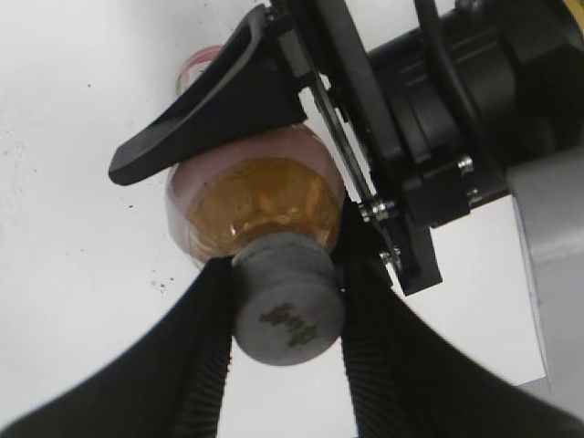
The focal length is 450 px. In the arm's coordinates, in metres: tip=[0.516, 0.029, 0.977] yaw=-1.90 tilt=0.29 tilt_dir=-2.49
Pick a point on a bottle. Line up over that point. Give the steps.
Bottle: at (252, 196)
Spot straight below the gripper: (289, 295)
Offset right in the image ≈ -0.005 m
Offset up in the image ≈ 0.017 m
Image right, in the arm's axes = (cos(yaw), sin(yaw)) = (cos(-1.90), sin(-1.90)) = (-0.323, -0.946)
Image up, in the arm's axes = (-sin(yaw), cos(yaw)) = (0.946, -0.323)
Move = offset right × image right + offset up × image up = -0.005 × (-0.323, -0.946) + 0.017 × (0.946, -0.323) = (0.018, -0.001) m
New position = tip + move = (0.516, 0.029) + (0.018, -0.001) = (0.534, 0.028) m
Distance to move = √(0.018² + (-0.001)²) = 0.018 m
Lined up already (within 0.02 m)? 0.018 < 0.02, so yes
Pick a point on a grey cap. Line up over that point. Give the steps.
Grey cap: at (286, 306)
Spot straight below the gripper: (289, 295)
Offset right in the image ≈ -0.004 m
Offset up in the image ≈ 0.012 m, ignoring height (the point only appears below the landing spot because of the viewpoint)
Image right, in the arm's axes = (cos(yaw), sin(yaw)) = (cos(-1.90), sin(-1.90)) = (-0.323, -0.946)
Image up, in the arm's axes = (-sin(yaw), cos(yaw)) = (0.946, -0.323)
Move = offset right × image right + offset up × image up = -0.004 × (-0.323, -0.946) + 0.012 × (0.946, -0.323) = (0.013, 0.000) m
New position = tip + move = (0.516, 0.029) + (0.013, 0.000) = (0.529, 0.029) m
Distance to move = √(0.013² + 0.000²) = 0.013 m
Lined up already (within 0.02 m)? 0.013 < 0.02, so yes
